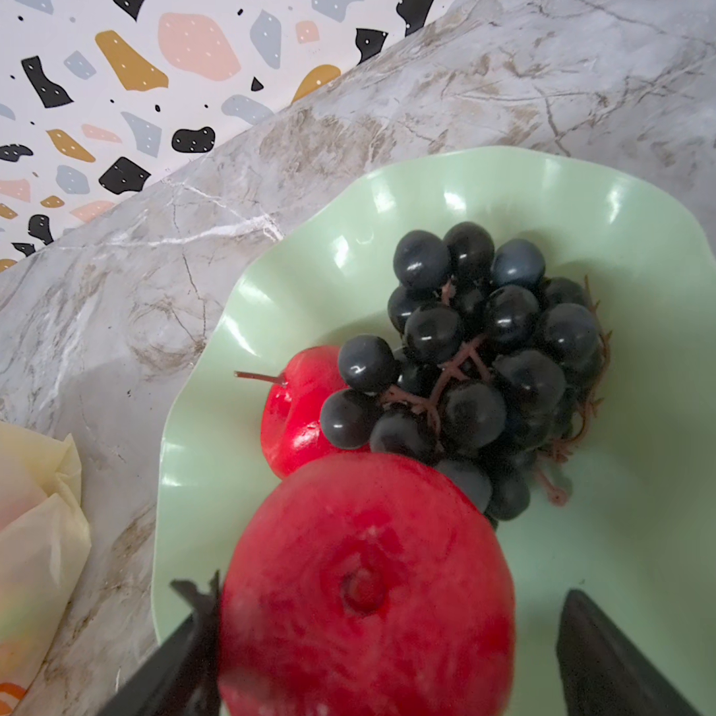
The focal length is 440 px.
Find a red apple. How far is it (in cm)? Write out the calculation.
Pixel: (355, 519)
Edges: (221, 605), (515, 605)
Apparent size = 515 - 221 = 294 px
Actual size ≈ 5.3 cm
Distance from the camera = focal length · actual size / apparent size = 440 · 5.3 / 294 = 7.9 cm
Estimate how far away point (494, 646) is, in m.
0.076
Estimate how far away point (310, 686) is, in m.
0.069
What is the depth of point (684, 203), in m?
0.196
